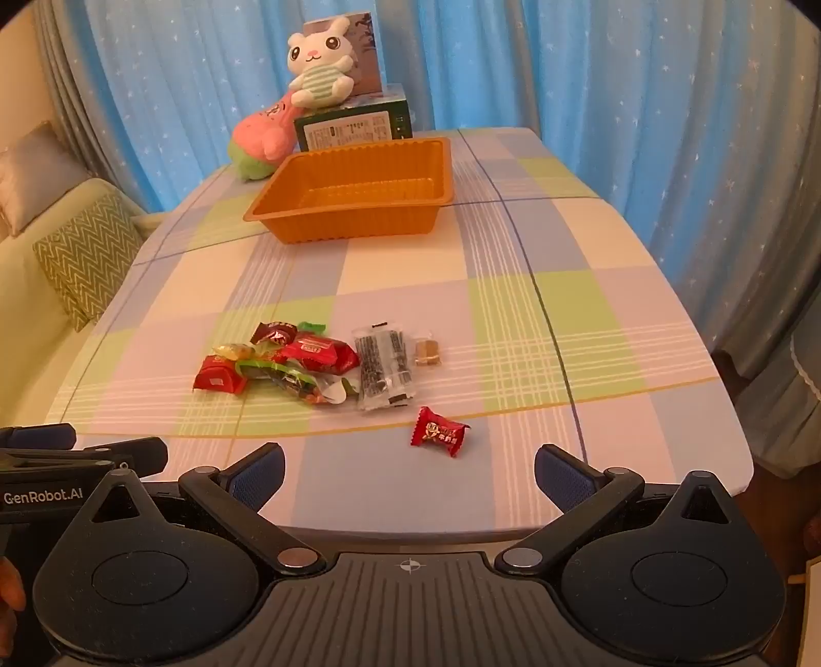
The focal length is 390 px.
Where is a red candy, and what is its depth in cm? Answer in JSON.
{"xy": [431, 427], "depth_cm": 27.7}
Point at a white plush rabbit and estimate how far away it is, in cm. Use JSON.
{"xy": [320, 59], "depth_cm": 51.4}
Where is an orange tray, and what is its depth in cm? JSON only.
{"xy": [383, 188], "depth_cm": 57.3}
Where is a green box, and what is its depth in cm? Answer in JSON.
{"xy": [363, 119], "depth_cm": 57.3}
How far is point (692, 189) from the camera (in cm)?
77.3
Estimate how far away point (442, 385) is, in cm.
32.5
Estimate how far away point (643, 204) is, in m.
0.866
